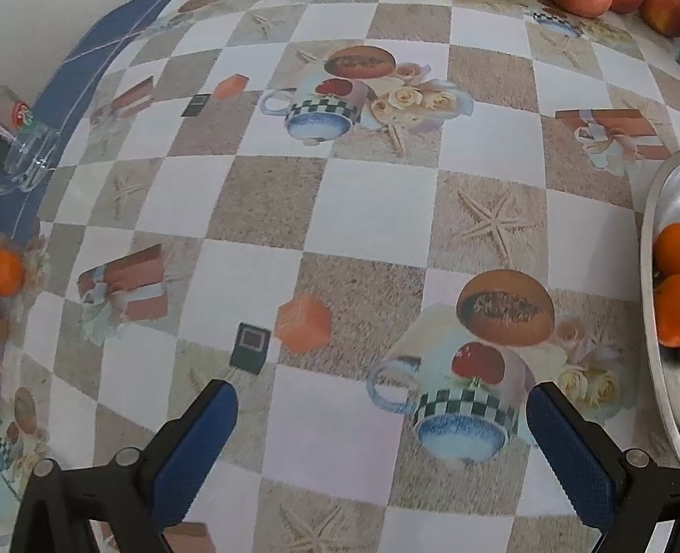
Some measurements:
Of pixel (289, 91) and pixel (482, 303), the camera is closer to pixel (482, 303).
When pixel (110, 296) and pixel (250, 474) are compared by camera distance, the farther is pixel (110, 296).
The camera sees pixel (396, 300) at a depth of 17.5 cm.
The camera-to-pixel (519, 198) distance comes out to 17.9 cm.
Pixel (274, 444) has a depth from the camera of 16.4 cm.
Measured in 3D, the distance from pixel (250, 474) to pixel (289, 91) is 25.0 cm.
